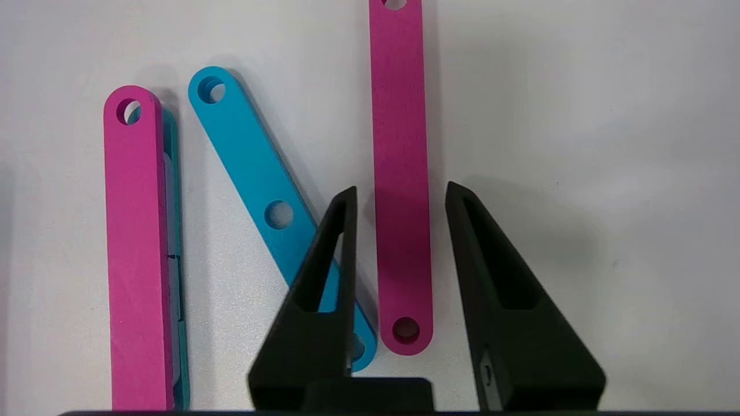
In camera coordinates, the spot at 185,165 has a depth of 139 millimetres.
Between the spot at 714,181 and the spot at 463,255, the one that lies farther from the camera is the spot at 714,181.
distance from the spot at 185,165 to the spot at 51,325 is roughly 80 millimetres
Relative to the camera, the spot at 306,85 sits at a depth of 136 millimetres.
